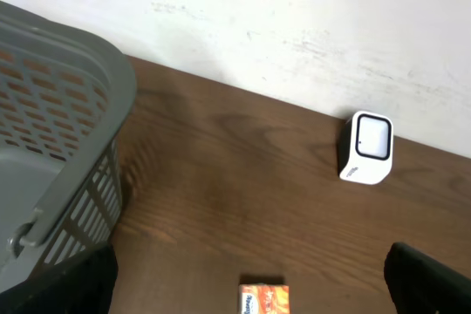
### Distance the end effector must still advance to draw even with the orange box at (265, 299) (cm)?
20.3

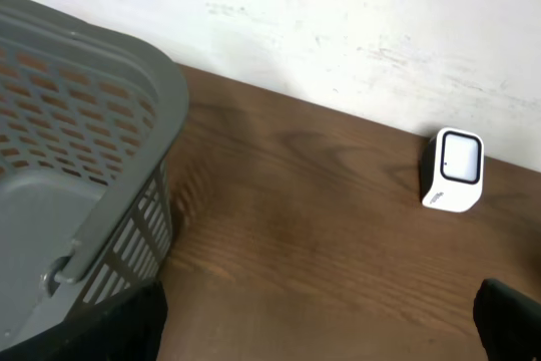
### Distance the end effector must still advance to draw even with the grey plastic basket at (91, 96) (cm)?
26.7

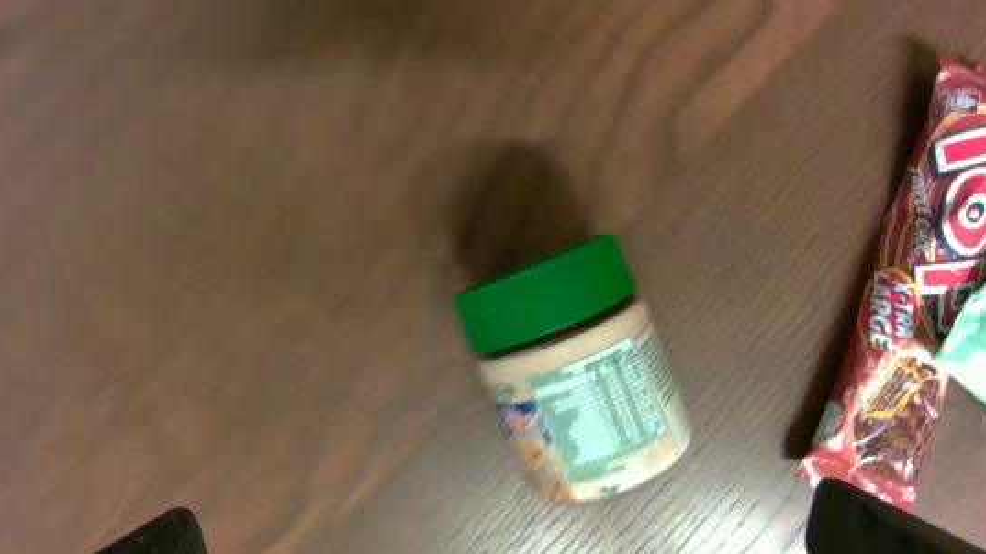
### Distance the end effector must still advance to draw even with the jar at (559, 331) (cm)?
10.5

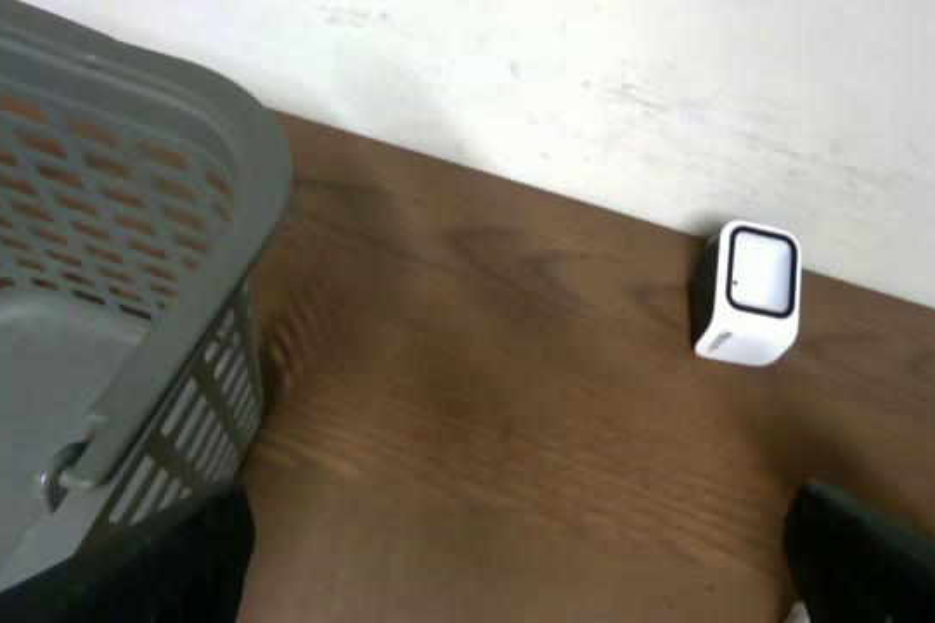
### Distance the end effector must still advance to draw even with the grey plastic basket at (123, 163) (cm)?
24.7

